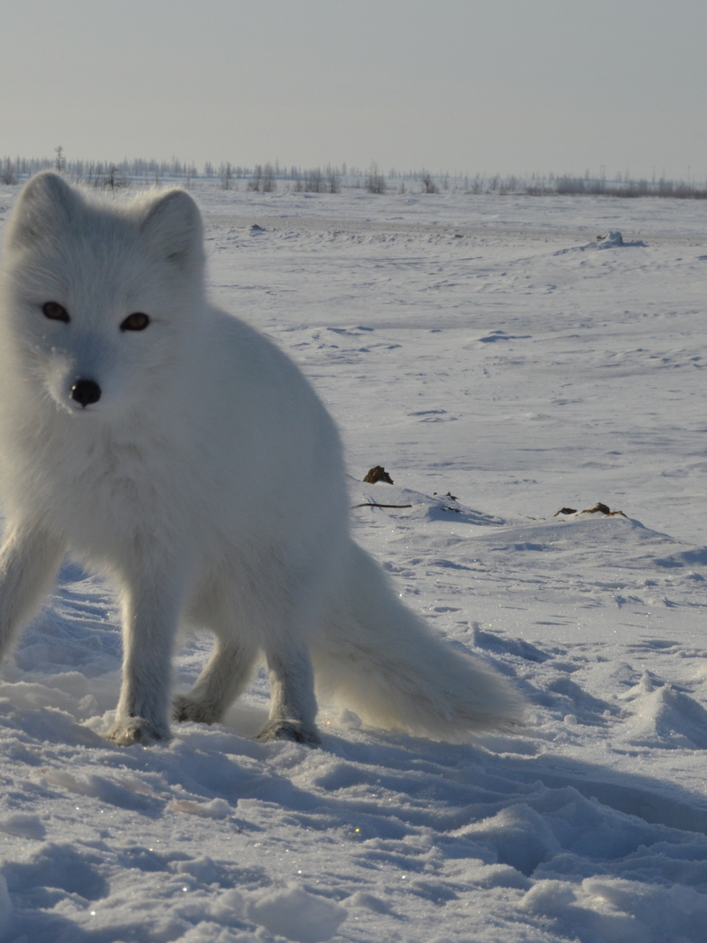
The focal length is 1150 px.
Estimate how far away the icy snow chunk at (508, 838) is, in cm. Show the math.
Edges: (455, 834), (560, 849)
Physical size ≈ 22.3 cm
Size in pixels = √((560 − 455)² + (849 − 834)²) = 106 px
Depth = focal length × physical size ÷ size in pixels = 1150 × 22.3 ÷ 106 = 241.9 cm
